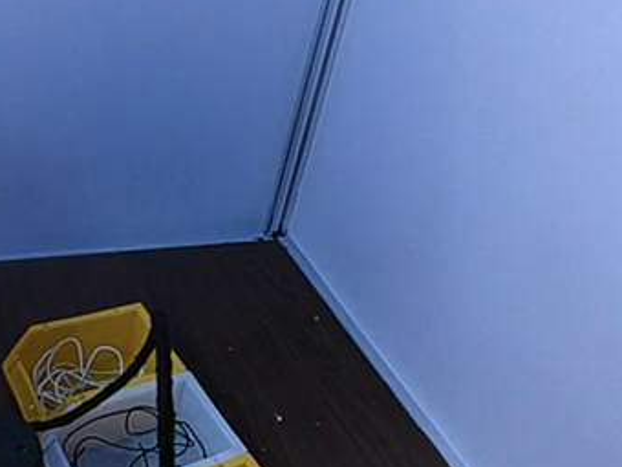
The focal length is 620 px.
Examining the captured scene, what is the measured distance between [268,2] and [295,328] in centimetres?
47.9

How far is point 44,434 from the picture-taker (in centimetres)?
56.5

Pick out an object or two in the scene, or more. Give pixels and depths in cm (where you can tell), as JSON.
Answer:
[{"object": "black cable", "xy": [127, 445]}, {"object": "white bin", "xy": [209, 418], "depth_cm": 61.7}, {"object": "white cable", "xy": [68, 369]}]

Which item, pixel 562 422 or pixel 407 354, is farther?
pixel 407 354

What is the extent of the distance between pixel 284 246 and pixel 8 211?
0.463 m

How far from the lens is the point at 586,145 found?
0.588 metres

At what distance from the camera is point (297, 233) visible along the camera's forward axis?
1.086 meters

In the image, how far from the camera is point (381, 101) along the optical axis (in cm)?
86.4

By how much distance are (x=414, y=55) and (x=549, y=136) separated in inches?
9.66

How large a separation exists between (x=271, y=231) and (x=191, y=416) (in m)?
0.523

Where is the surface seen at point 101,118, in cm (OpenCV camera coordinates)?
(-30.1, -16.7, 85.1)

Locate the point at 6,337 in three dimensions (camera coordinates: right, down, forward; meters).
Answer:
(-0.382, 0.131, 0.709)

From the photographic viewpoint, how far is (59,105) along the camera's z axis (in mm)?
805

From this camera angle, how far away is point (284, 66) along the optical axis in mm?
954

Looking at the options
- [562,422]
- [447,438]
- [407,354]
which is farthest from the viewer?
[407,354]

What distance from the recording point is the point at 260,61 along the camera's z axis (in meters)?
0.924

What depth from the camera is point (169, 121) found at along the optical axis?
90.9 centimetres

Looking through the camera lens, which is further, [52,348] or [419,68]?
[419,68]
